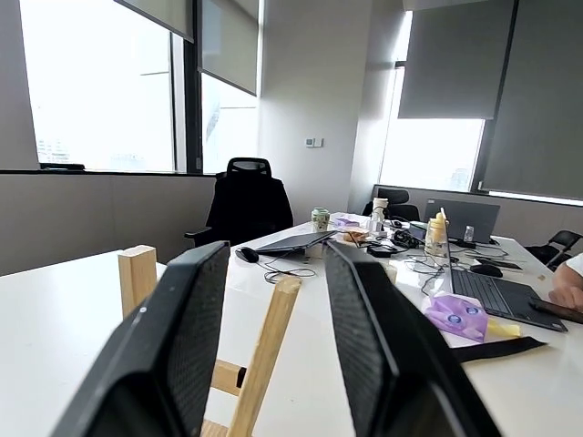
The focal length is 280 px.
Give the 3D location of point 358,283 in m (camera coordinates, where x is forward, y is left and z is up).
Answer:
(0.068, -0.018, -0.012)

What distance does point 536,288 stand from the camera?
0.900 metres

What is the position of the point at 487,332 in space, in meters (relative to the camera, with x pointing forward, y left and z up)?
(0.603, -0.439, -0.215)

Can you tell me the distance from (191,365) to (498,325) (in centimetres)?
78.2

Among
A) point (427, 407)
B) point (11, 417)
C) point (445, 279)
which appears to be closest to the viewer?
point (427, 407)

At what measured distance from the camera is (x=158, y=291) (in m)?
0.067

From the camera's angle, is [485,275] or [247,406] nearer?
[247,406]

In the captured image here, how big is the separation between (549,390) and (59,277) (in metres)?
1.037

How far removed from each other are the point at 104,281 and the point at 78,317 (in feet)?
0.526

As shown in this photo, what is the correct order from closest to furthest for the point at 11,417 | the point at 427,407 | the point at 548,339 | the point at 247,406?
the point at 427,407
the point at 247,406
the point at 11,417
the point at 548,339

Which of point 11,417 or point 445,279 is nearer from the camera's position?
point 11,417

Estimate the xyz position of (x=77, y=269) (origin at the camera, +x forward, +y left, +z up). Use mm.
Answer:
(735, 552, -93)

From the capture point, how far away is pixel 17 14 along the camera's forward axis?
1.037m

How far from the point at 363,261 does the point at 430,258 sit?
1.197 m

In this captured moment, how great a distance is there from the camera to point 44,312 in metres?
0.541

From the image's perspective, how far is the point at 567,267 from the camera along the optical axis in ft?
2.875

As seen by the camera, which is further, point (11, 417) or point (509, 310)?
point (509, 310)

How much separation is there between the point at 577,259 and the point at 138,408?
1.271 m

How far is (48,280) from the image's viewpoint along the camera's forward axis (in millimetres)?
659

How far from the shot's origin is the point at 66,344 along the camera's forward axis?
1.530ft

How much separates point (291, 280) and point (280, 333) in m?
0.046

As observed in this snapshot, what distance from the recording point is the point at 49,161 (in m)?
1.325

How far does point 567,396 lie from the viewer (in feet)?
1.425
